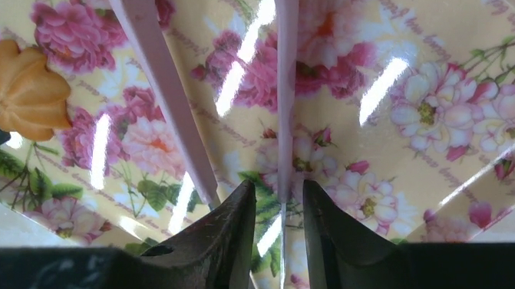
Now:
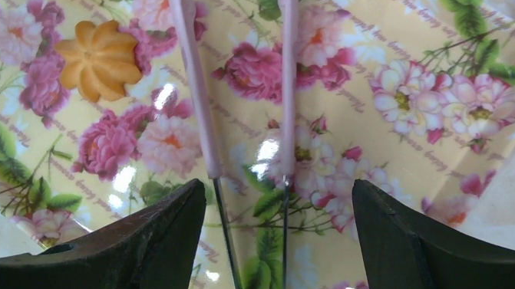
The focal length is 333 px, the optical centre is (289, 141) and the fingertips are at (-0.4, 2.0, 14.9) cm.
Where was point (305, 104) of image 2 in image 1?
[308, 114]
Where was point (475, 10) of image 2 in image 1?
out of view
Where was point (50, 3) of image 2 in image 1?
out of view
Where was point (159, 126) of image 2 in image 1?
[141, 129]
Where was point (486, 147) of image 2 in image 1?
[512, 177]
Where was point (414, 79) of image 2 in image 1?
[448, 88]
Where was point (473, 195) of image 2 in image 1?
[478, 226]
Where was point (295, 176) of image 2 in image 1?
[294, 185]
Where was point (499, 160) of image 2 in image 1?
out of view
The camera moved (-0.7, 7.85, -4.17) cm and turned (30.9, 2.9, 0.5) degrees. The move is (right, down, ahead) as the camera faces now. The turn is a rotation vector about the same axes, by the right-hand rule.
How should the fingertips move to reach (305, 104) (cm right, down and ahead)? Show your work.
Same point in image 1: (308, 114)
Lens distortion: small
Corrected for the turn = (308, 114) rotated by (-30.9, -2.9, -0.5) degrees = (292, 305)
Shift in y = 305 - 104 = 201 px
Pixels from centre = 305 - 141 = 164 px
Depth = (focal length × move down - pixels from centre × move ahead) / shift = (333 × 7.85 - 164 × (-4.17)) / 201 = (2614.05 - (-683.88)) / 201 = 3297.93 / 201 = 16.4 cm
Right of the camera = (x - centre x) × depth / focal length = (305 - 289) × 16.4 / 333 = 0.8 cm
Down from the camera = (y - centre y) × depth / focal length = (104 - 141) × 16.4 / 333 = -1.8 cm
From the fingertips = (right, down, depth) - fingertips = (0.8, -1.8, 16.4) - (-0.4, 2.0, 14.9) = (1.2, -3.8, 1.5) cm
Would the fingertips close on that exact spot? no
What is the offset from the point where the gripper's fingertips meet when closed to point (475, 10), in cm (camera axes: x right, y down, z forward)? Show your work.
Same point in image 1: out of view, so can't triangulate
Depth ≈ 15.4 cm
Right of the camera = (x - centre x) × depth / focal length = (475 - 289) × 15.4 / 333 = 8.6 cm
Down from the camera = (y - centre y) × depth / focal length = (10 - 141) × 15.4 / 333 = -6.1 cm
From the fingertips = (right, down, depth) - fingertips = (8.6, -6.1, 15.4) - (-0.4, 2.0, 14.9) = (9.0, -8.1, 0.5) cm
Would the fingertips close on that exact spot? no
